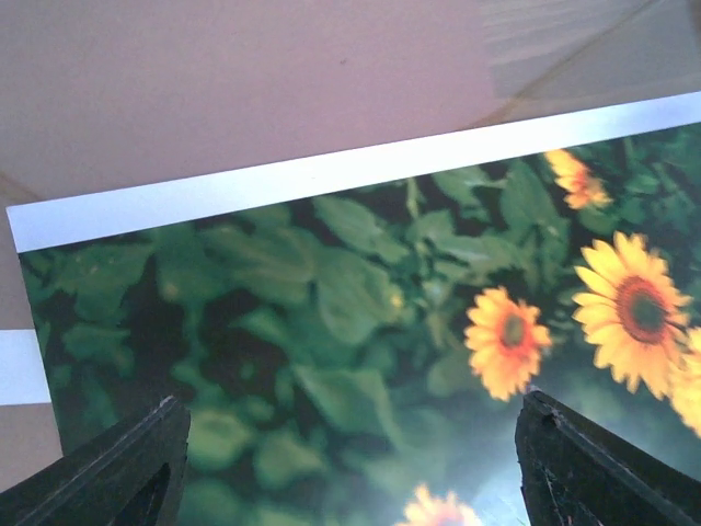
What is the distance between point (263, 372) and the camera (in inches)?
6.30

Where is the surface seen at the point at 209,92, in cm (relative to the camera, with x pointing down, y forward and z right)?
(-7.0, 17.1, -5.6)

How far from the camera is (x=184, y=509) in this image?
149 mm

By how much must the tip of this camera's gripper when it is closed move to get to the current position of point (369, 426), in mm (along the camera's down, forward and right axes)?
(27, 71, 7)

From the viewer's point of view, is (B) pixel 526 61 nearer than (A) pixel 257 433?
No

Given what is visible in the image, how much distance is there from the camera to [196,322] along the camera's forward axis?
6.20 inches

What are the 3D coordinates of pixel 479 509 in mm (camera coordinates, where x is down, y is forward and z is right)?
(97, 171, 52)

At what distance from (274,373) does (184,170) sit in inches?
3.34

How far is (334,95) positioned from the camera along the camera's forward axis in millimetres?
183

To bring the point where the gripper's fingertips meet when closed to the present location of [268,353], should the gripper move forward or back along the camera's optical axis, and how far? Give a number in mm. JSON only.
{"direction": "forward", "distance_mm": 66}

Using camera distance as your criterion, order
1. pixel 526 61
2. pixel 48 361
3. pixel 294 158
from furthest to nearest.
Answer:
pixel 526 61
pixel 294 158
pixel 48 361

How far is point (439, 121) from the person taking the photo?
0.192 m

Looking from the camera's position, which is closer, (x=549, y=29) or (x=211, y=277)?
(x=211, y=277)

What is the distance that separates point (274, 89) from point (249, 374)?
0.377 feet

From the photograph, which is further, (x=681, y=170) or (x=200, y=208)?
(x=681, y=170)

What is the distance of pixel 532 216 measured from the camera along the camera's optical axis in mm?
195

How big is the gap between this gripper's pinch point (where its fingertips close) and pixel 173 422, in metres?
0.038

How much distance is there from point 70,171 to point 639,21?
284mm

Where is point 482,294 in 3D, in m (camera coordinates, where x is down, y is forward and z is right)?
(0.011, 0.184, 0.057)

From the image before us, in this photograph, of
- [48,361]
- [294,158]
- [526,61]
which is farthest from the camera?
[526,61]

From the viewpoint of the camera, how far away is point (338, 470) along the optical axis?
0.529 feet

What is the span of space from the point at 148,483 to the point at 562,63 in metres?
0.243

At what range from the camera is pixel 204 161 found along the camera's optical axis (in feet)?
0.547

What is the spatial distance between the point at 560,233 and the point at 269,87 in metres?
0.144

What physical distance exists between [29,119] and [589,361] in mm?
247

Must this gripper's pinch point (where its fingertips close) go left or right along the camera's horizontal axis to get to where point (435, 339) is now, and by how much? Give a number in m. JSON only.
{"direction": "right", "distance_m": 0.035}

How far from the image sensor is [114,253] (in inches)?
6.09
